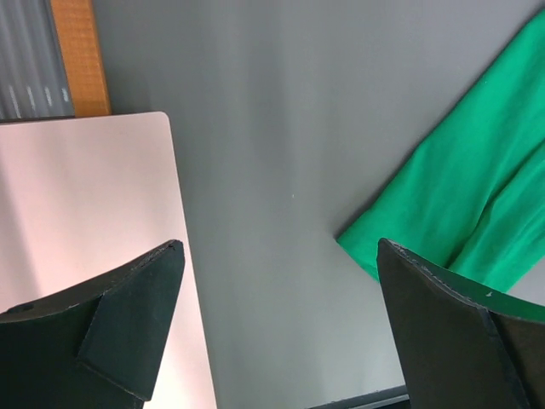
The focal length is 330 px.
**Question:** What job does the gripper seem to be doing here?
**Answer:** Possibly handling or folding a cloth

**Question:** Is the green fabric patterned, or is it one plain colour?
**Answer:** It is one plain green colour, with a few folds and creases in it.

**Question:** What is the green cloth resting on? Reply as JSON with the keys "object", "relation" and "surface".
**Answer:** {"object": "green cloth", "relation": "on", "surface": "grey surface"}

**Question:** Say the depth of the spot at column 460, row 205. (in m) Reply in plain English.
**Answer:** In camera coordinates, the spot at column 460, row 205 has a depth of 0.307 m.

